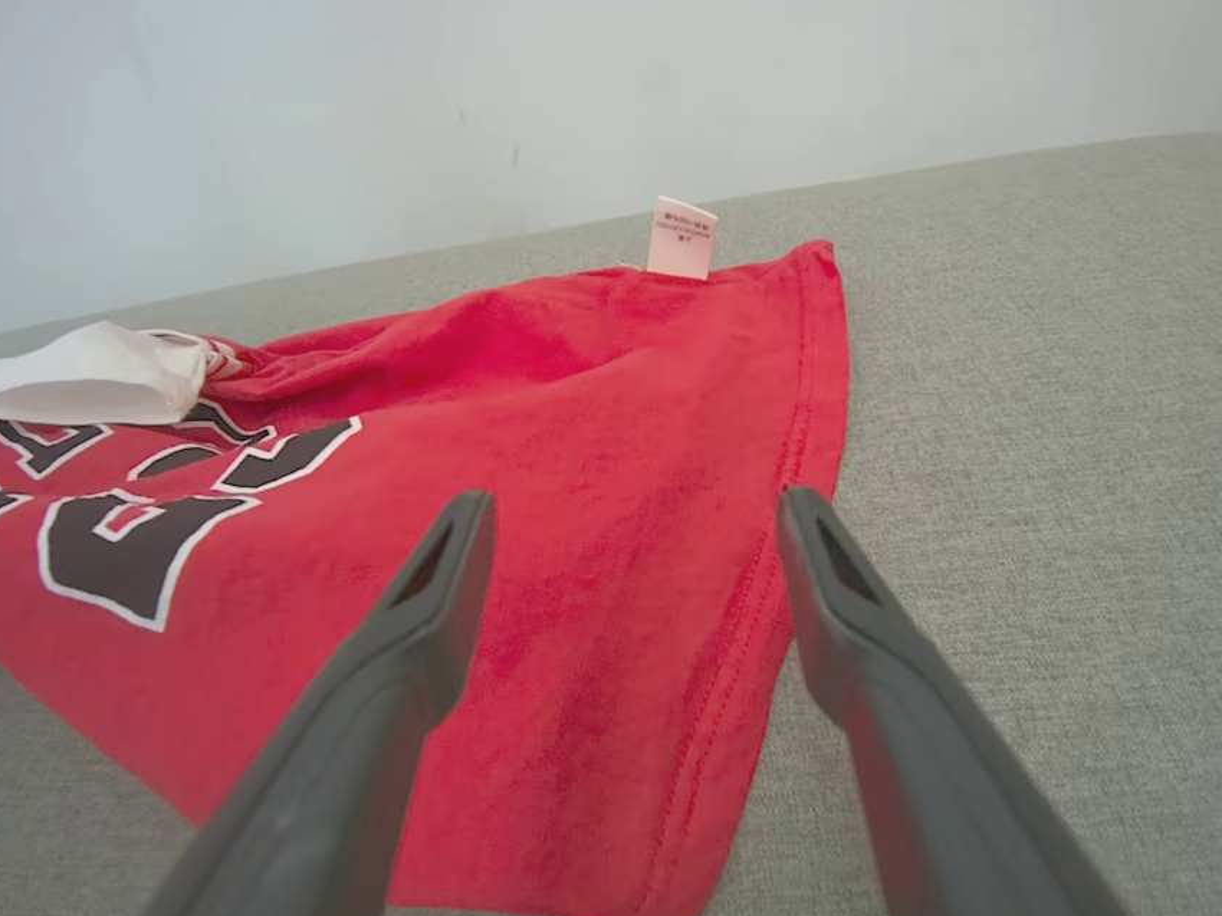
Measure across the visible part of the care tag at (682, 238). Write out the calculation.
True size ≈ 2.9 cm
Endpoints: (676, 275), (688, 204)
Size in the image = √((688 − 676)² + (275 − 204)²) = 72 px
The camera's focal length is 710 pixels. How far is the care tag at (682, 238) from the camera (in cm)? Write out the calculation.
Depth = focal length × true size / size in the image = 710 × 2.9 / 72 = 28.6 cm
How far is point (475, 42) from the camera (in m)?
0.528
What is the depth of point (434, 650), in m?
0.083
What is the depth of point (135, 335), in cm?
25.3
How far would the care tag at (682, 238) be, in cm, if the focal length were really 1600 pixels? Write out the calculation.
Depth = focal length × true size / size in the image = 1600 × 2.9 / 72 = 64.4 cm
